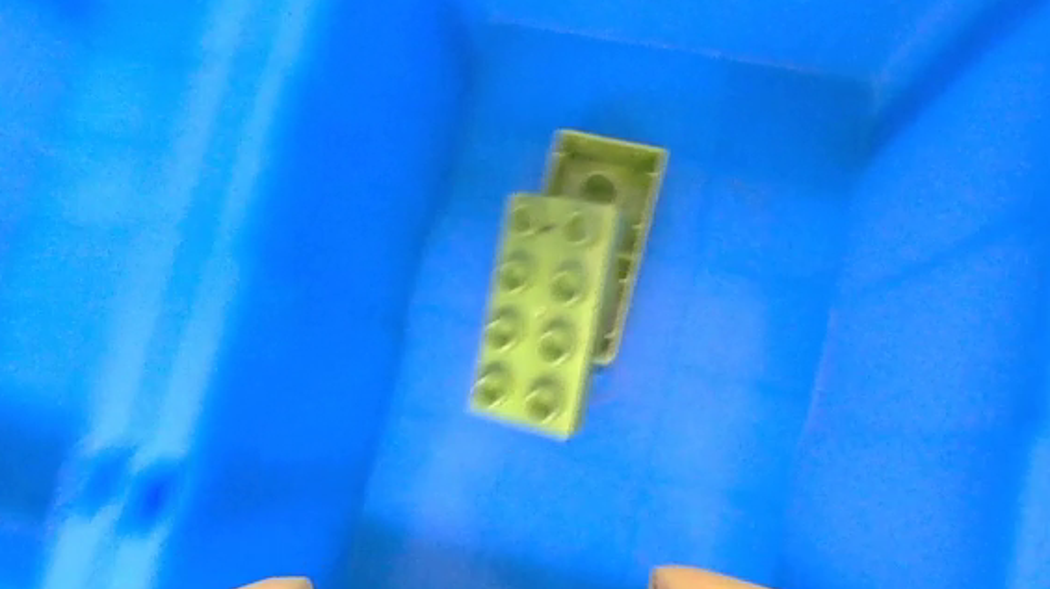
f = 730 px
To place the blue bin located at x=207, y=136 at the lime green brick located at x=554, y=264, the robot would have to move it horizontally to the right in the image.
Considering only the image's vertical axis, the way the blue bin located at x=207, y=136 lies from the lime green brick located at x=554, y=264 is up.
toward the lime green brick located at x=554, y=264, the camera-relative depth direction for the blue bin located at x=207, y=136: farther
